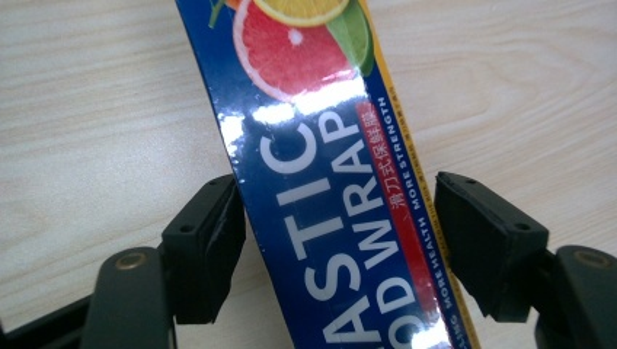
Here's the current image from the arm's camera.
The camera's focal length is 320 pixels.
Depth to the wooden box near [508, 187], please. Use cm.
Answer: I can't spot any wooden box.
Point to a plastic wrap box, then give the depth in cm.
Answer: [320, 181], 7.8 cm
